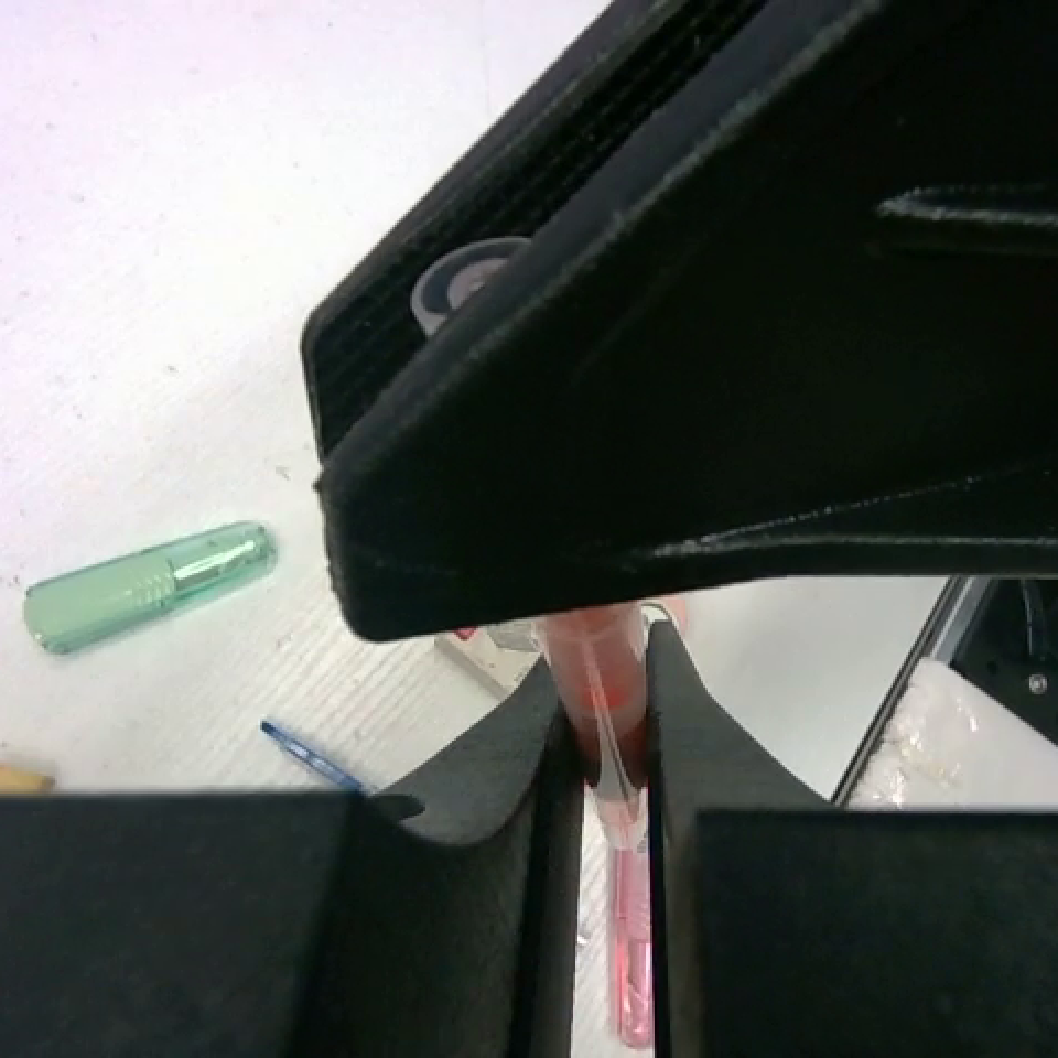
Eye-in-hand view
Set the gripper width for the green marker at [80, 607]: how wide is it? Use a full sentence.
The breadth of the green marker at [80, 607] is about 2.5 centimetres.
